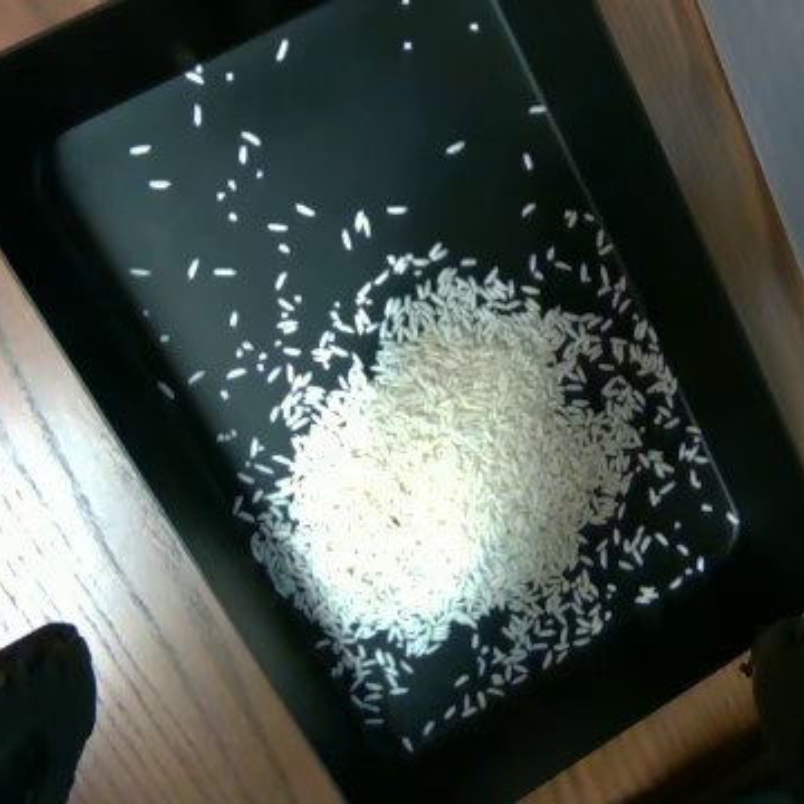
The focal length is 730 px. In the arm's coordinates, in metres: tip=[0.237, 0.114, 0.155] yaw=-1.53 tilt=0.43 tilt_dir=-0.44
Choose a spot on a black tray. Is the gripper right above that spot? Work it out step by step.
Black tray: pixel (27, 144)
Going straight down, the gripper lands at: (320, 464)
Offset right in the picture ≈ -0.090 m
Offset up in the picture ≈ 0.101 m
Picture right, in the arm's axes = (cos(yaw), sin(yaw)) = (cos(-1.53), sin(-1.53)) = (0.041, -0.999)
Picture up, in the arm's axes = (-sin(yaw), cos(yaw)) = (0.999, 0.041)
Move = offset right × picture right + offset up × picture up = -0.090 × (0.041, -0.999) + 0.101 × (0.999, 0.041) = (0.097, 0.094) m
Goal = tip + move = (0.237, 0.114) + (0.097, 0.094) = (0.334, 0.208) m
Distance to move = √(0.097² + 0.094²) = 0.135 m
Lined up (within 0.02 m)? 0.135 ≥ 0.02, so no
